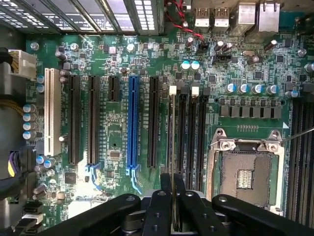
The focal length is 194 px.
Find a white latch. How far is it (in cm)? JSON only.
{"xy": [173, 90], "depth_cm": 17.9}
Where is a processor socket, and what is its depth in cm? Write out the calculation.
Location: (245, 171)
Opposite edges: (208, 169), (283, 172)
Apparent size = sqrt((283 - 208)^2 + (172 - 169)^2) = 75 px
Real size ≈ 7.7 cm
Depth = focal length * real size / apparent size = 194 * 7.7 / 75 = 19.9 cm
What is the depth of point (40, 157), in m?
0.196
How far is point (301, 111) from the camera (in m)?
0.190
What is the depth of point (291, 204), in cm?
19.6
